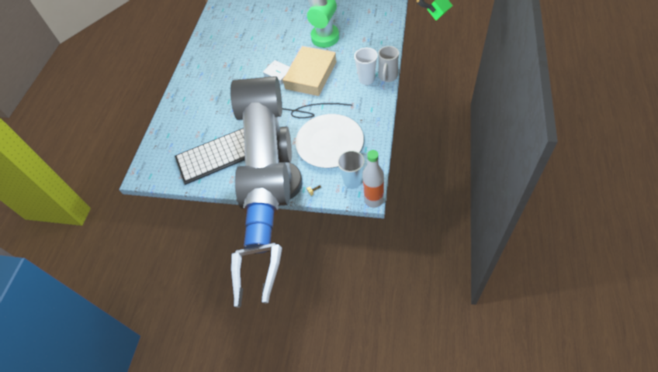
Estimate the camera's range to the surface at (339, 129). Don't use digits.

One hundred sixty centimetres.

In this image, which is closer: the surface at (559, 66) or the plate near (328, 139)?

The plate near (328, 139).

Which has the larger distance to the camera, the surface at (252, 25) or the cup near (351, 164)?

The surface at (252, 25).

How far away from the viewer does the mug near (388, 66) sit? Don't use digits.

One hundred sixty-five centimetres.

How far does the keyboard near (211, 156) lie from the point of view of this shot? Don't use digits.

One hundred fifty-seven centimetres.

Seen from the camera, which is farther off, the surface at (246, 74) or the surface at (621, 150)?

The surface at (621, 150).

